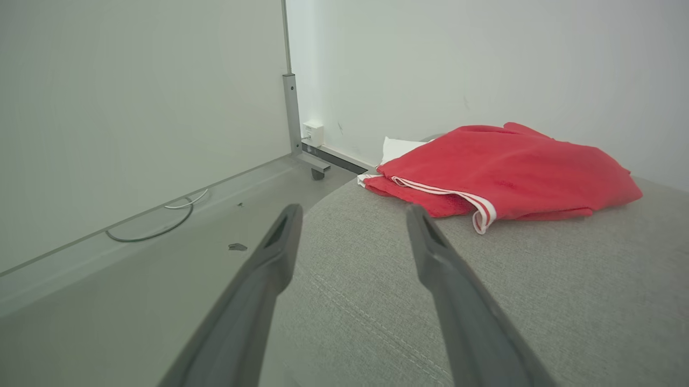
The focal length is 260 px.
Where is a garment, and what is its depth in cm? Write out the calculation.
Position in the image: (506, 172)
Edges: (380, 194), (614, 159)
Span in the image = sqrt((614 - 380)**2 + (194 - 159)**2) = 237 px
Physical span ~ 27.3 cm
Distance = focal length * physical span / span in the image = 260 * 27.3 / 237 = 29.9 cm
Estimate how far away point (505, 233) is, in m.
0.276
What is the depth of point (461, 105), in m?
0.715
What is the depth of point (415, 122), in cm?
82.7
